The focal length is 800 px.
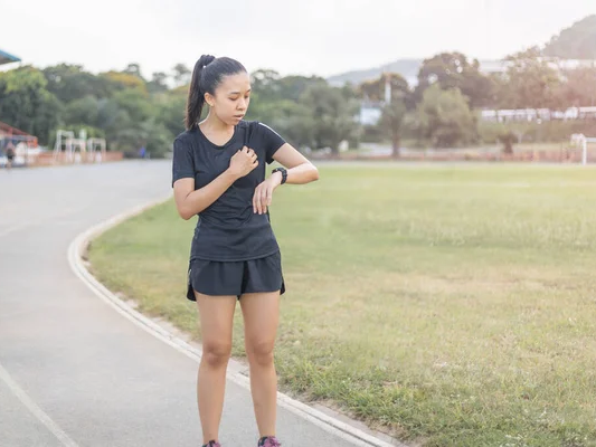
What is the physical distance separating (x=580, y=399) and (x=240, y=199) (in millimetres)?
2656

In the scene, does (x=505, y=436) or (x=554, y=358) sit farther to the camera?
(x=554, y=358)

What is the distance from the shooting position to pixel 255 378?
4.00m

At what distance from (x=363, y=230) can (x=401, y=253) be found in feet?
11.5

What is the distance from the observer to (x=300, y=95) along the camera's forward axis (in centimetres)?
7913

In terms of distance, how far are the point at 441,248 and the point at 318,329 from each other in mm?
6469

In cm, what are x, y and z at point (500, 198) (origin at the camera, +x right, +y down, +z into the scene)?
(590, -73, 2332)

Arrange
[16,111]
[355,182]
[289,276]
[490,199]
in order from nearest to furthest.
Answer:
[289,276]
[490,199]
[355,182]
[16,111]

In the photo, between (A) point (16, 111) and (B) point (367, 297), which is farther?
(A) point (16, 111)

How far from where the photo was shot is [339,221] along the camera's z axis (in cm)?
1820

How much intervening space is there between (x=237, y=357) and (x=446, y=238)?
880 cm

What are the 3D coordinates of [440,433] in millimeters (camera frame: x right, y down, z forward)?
(783, 1155, 4413)

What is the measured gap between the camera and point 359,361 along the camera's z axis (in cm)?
595

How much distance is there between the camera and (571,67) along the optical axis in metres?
11.9

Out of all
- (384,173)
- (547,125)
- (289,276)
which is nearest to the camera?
(289,276)

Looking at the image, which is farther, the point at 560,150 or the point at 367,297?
the point at 560,150

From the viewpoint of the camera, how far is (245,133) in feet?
12.5

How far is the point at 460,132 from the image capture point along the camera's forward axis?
24.3 m

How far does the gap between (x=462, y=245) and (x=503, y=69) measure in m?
4.21

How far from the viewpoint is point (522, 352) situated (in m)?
6.20

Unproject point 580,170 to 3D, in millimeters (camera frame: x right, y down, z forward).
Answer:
(5266, -989, 14889)

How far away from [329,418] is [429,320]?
3.00 m

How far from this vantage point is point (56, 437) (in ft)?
14.9
